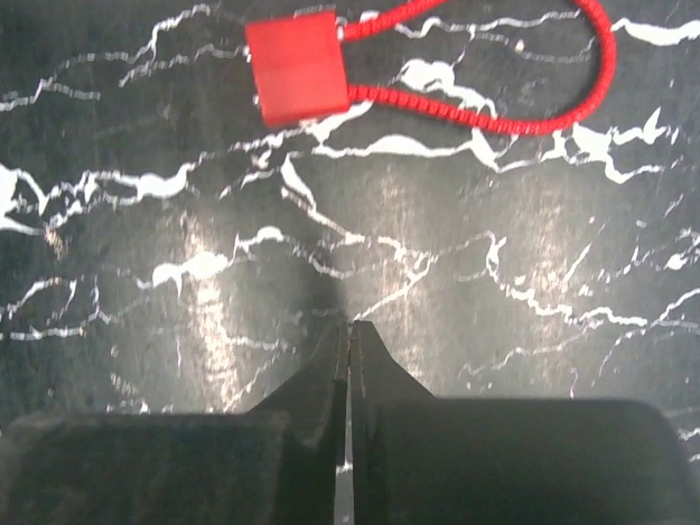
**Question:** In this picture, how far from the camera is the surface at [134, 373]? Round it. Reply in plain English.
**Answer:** In camera coordinates, the surface at [134, 373] has a depth of 19 cm.

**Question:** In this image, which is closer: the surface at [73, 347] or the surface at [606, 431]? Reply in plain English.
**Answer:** For the surface at [73, 347] versus the surface at [606, 431], closer to the camera is the surface at [606, 431].

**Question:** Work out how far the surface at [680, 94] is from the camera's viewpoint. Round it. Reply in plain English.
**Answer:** The z-distance from the camera to the surface at [680, 94] is 19 cm.

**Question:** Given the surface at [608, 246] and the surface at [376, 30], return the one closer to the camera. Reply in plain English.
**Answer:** Of the surface at [608, 246] and the surface at [376, 30], the one in front from the camera's view is the surface at [376, 30].

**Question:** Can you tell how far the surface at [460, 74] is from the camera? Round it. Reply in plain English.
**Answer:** The surface at [460, 74] lies at roughly 19 cm from the camera.

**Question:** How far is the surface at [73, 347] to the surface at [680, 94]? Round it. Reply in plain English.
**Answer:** The real-world distance between the surface at [73, 347] and the surface at [680, 94] is approximately 26 cm.

